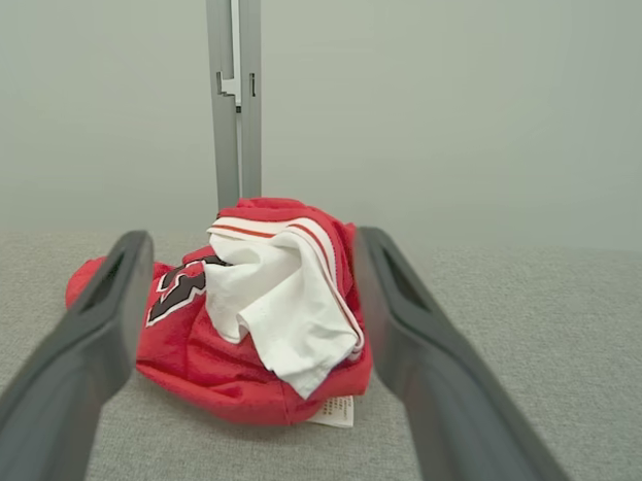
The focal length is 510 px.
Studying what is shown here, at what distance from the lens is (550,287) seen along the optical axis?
0.471 metres

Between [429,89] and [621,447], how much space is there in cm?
57.0

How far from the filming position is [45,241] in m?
0.505

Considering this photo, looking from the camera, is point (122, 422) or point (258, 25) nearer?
point (122, 422)

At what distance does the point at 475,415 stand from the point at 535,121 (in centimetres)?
79.9

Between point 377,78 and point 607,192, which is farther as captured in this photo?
point 607,192

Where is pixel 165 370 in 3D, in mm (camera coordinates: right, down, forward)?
(-94, 79, 305)

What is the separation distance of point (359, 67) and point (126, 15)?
36.8 cm

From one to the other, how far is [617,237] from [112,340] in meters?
0.924

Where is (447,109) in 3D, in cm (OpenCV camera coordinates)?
(18.6, -19.5, 78.5)

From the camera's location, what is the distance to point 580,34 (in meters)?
0.741

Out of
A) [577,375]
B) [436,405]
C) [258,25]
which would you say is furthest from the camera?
[258,25]

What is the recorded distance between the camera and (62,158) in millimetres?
831

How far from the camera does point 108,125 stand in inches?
31.75

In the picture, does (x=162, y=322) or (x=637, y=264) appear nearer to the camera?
(x=162, y=322)

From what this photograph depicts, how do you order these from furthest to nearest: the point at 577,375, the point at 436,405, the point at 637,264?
the point at 637,264
the point at 577,375
the point at 436,405

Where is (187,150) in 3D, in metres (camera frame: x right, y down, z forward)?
(-0.222, -0.149, 0.824)

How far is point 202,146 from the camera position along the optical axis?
821 mm

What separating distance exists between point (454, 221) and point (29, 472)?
84.0 centimetres

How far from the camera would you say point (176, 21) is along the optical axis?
2.421 feet

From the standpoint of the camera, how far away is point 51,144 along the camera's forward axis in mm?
821

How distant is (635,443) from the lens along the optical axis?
0.315 metres

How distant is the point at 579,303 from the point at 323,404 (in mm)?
259
